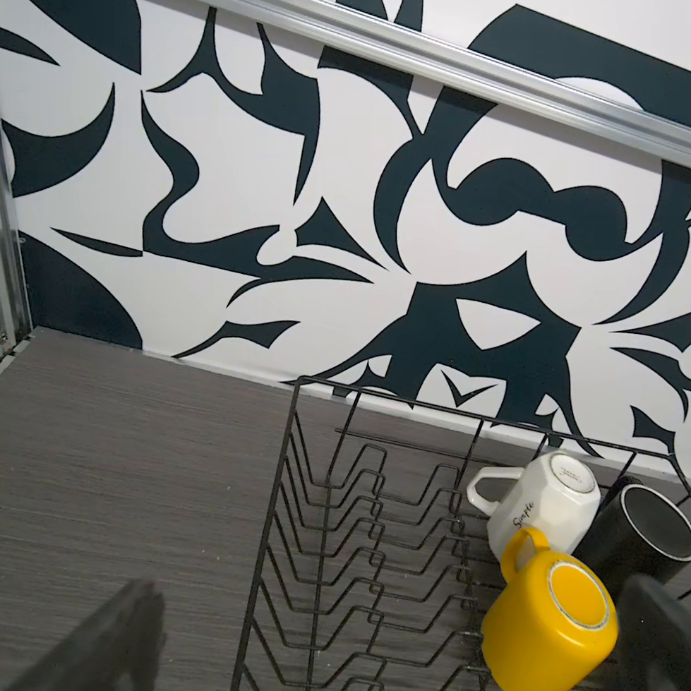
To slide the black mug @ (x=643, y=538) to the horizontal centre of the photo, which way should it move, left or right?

left

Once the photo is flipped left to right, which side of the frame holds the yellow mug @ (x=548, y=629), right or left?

left

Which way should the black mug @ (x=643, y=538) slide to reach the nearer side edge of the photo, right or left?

right

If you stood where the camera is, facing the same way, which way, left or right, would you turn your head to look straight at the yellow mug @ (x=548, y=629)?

right

